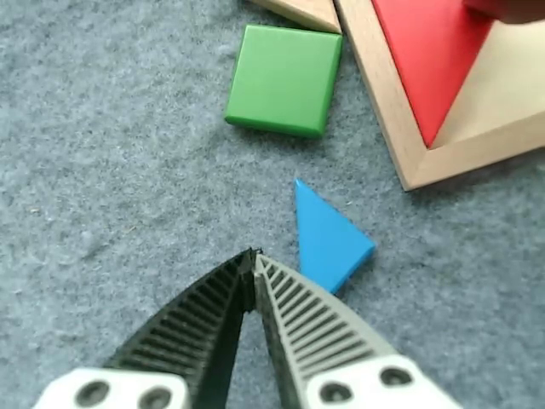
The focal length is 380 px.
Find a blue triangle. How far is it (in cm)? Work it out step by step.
Position in the image: (329, 238)
Opposite edges: (299, 257), (337, 211)
Span in pixels = sqrt((337 - 299)^2 + (257 - 211)^2) = 60 px
Actual span: about 2.0 cm
Distance from the camera = focal length * actual span / span in pixels = 380 * 2.0 / 60 = 12.7 cm
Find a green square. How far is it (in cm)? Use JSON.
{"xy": [285, 79], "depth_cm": 13.2}
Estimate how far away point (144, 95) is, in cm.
15.1
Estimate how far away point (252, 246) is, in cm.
14.0
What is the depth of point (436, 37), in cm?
12.5
